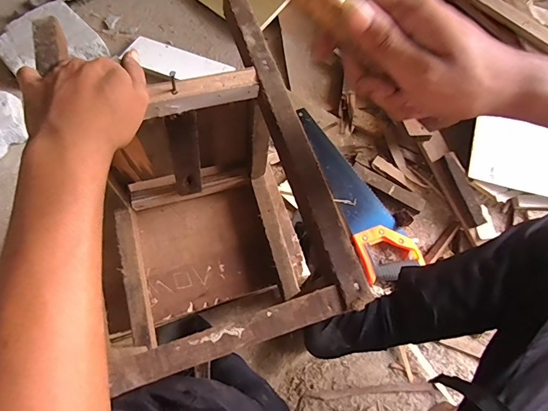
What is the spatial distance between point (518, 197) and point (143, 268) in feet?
2.631

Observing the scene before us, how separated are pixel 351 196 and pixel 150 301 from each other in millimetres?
466

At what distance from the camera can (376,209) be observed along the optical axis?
801 millimetres

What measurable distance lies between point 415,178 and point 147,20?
2.579 feet

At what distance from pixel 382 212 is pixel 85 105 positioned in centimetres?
65.4

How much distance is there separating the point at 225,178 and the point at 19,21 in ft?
2.295

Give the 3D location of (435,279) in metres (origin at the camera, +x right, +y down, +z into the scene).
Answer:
(0.255, 0.115, 0.613)

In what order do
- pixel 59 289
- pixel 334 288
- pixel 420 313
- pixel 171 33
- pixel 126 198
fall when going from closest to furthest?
1. pixel 59 289
2. pixel 334 288
3. pixel 126 198
4. pixel 420 313
5. pixel 171 33

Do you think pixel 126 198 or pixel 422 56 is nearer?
pixel 422 56

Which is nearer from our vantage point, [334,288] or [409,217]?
[334,288]

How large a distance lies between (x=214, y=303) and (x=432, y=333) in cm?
33.8

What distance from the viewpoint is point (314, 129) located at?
81.5 centimetres

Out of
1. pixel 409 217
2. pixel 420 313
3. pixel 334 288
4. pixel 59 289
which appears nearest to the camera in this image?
pixel 59 289

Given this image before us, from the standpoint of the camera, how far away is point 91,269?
0.722ft

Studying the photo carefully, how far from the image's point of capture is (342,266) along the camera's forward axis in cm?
28.6

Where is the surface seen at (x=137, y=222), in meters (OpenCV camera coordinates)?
(-0.197, 0.023, 0.533)

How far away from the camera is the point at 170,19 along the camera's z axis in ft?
3.112

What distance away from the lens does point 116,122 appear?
276mm

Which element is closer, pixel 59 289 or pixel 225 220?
pixel 59 289

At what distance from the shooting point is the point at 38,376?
17.9 centimetres

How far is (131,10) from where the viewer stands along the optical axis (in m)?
0.954

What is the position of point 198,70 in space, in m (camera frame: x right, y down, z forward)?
(-0.187, -0.335, 0.896)

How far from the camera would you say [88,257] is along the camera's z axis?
0.220 meters
